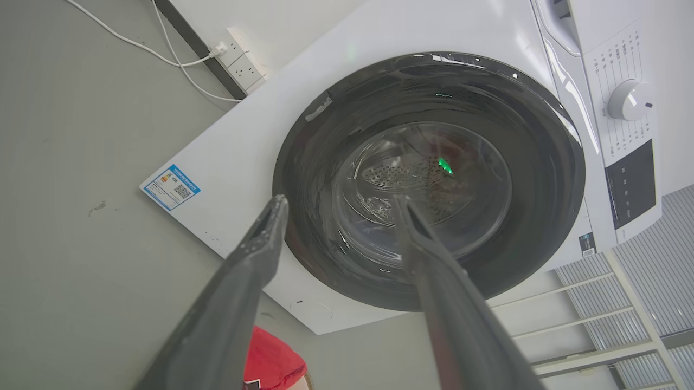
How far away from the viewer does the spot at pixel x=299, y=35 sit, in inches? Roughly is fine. 36in.
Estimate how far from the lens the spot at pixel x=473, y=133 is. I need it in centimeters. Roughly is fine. 40cm.
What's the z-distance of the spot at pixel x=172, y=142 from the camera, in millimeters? 708mm.
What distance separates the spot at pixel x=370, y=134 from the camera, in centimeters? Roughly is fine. 41cm.
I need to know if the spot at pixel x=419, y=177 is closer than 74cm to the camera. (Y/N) Y.
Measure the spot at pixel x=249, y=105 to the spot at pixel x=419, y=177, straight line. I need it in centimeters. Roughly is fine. 32cm.
